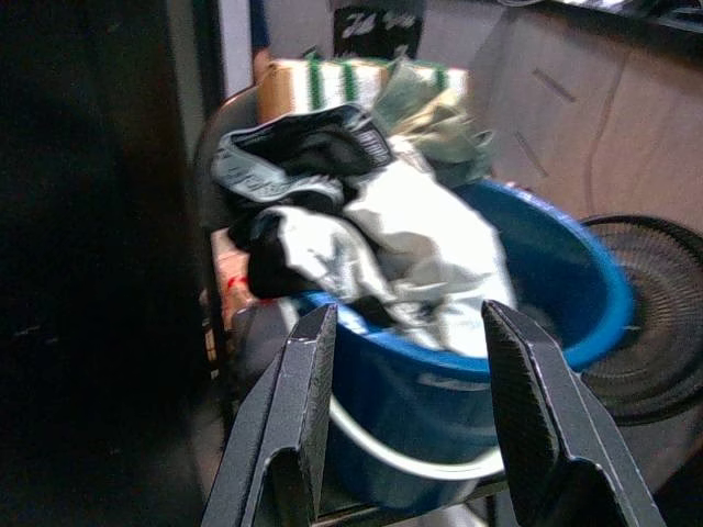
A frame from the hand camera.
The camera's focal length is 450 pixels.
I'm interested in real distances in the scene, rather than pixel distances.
Q: Tell me how far it is between pixel (445, 103) and pixel (645, 195). Tell me briefly.
A: Straight line: 24.8 in.
Q: I need to know: is pixel (445, 103) over 8 in from the camera? Reply YES or NO.
A: YES
Q: Measure pixel (639, 253) to pixel (636, 405), straight line. Tell me briefly.
A: Close to 9.2 in.
Q: depth check: pixel (643, 232) vs pixel (674, 88), which is farther
Tell me briefly.
A: Pixel (674, 88) is further.
Q: Estimate depth: pixel (636, 405). Tell me briefly.
A: Its depth is about 26.9 in.
